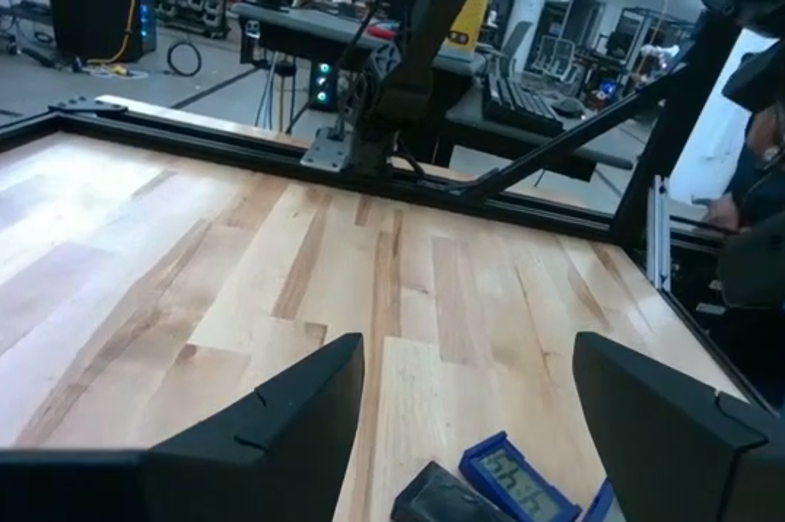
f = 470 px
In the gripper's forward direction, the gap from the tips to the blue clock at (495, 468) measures 116 mm.
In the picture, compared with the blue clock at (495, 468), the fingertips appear higher.
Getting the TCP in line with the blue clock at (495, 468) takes 26 mm right and 144 mm down.
